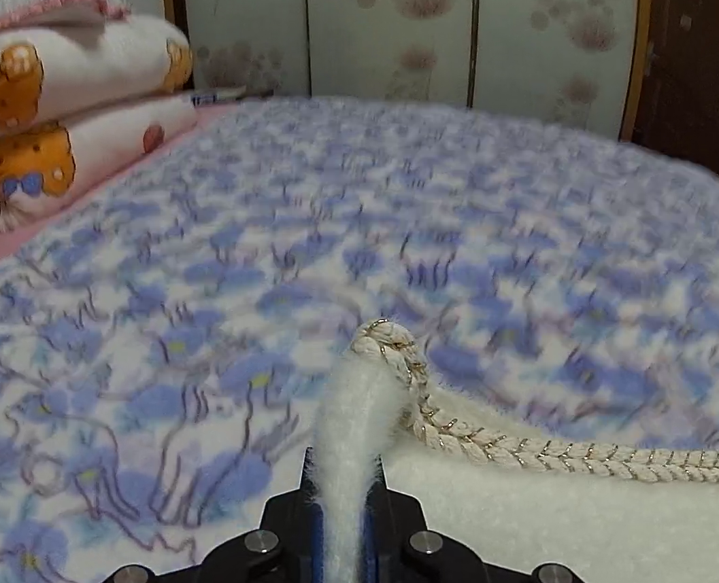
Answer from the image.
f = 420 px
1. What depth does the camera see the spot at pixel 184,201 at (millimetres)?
~543 millimetres
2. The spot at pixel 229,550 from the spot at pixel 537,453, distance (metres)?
~0.141 metres
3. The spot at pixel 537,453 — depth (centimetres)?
~16.1 centimetres
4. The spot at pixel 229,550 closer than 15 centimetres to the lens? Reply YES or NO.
YES
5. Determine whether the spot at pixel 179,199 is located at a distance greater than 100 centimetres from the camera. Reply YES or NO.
NO
